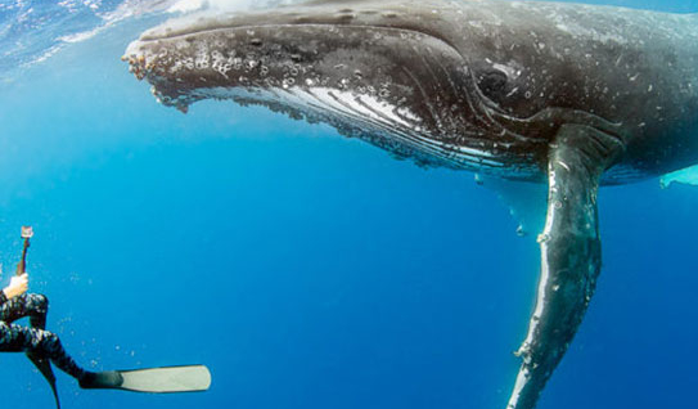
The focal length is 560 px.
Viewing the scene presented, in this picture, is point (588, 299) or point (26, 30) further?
point (26, 30)

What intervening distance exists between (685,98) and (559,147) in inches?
60.4

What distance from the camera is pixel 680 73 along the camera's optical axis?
182 inches

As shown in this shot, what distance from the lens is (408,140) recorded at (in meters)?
4.15

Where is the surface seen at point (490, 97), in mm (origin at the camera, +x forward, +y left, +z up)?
(3878, -983, 752)

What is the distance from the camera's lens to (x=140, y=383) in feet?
18.8

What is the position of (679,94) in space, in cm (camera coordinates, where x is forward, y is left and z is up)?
(463, -273, 92)

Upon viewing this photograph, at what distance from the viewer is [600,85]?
13.6ft

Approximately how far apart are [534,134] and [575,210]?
0.76 meters

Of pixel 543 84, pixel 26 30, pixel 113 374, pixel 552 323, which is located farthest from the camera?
pixel 26 30

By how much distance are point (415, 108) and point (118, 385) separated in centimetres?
408

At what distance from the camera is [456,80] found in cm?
373

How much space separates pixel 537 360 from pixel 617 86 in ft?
7.16

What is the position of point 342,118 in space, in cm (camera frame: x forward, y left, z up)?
(401, 5, 62)

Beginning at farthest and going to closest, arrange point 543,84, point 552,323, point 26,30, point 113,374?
point 26,30 → point 113,374 → point 543,84 → point 552,323

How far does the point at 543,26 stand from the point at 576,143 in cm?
90

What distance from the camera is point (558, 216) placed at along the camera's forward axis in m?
3.52

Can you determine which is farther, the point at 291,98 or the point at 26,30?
the point at 26,30

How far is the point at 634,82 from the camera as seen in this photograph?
4.30 m

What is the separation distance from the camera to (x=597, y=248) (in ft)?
11.9

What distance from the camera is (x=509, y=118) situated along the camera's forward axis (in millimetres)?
3985

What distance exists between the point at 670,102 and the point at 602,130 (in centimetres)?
78

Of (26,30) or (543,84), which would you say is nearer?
(543,84)
